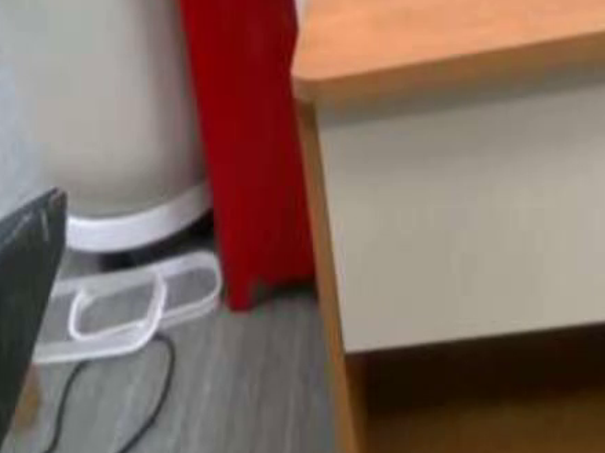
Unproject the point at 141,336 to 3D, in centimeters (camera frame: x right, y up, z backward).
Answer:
(-25.1, -12.7, -104.2)

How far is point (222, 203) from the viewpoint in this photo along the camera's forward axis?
3.318 ft

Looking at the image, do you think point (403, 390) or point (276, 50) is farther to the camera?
point (276, 50)

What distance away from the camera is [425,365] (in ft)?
2.633

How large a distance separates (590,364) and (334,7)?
453mm

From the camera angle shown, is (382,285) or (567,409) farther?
(567,409)

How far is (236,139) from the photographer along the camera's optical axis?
97.5 centimetres

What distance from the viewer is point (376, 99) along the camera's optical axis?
16.32 inches

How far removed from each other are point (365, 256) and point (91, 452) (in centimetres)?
57.6

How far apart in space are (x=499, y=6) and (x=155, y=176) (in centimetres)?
76.3

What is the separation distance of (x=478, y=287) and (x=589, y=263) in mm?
72

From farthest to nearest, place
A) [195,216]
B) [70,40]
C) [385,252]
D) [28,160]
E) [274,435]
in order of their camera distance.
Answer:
[28,160], [195,216], [70,40], [274,435], [385,252]

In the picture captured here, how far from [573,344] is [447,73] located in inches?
19.08

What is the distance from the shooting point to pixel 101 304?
1098 millimetres

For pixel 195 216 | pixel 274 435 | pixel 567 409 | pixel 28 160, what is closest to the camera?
pixel 567 409

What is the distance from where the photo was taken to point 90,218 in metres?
1.138

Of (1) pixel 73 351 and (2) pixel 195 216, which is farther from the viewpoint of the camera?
(2) pixel 195 216

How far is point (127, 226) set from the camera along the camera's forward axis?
1.128m

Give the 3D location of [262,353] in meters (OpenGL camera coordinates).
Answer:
(-0.059, -0.137, -0.985)

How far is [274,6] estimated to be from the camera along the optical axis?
0.903m

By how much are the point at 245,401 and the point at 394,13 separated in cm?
54.3

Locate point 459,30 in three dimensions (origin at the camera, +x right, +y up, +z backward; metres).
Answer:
(0.099, 0.093, -0.426)

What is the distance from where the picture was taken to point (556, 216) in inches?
17.39
